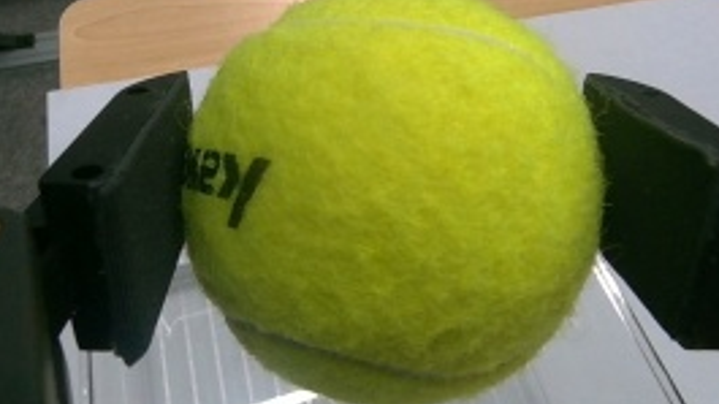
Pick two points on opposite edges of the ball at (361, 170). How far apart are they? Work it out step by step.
Real size ≈ 6.7 cm
Endpoints: (192, 122), (597, 237)
Size in pixels = √((597 − 192)² + (237 − 122)²) = 421 px
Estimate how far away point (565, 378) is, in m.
0.24
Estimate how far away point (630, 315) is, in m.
0.26
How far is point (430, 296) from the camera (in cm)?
8.0
